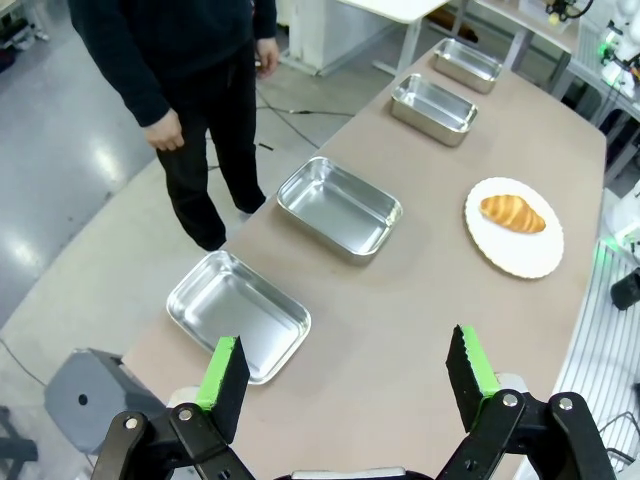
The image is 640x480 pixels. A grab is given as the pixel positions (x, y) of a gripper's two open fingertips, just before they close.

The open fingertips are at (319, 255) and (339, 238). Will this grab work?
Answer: Yes

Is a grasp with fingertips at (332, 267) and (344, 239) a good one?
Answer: Yes

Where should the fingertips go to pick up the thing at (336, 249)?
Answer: [[315, 255], [335, 234]]

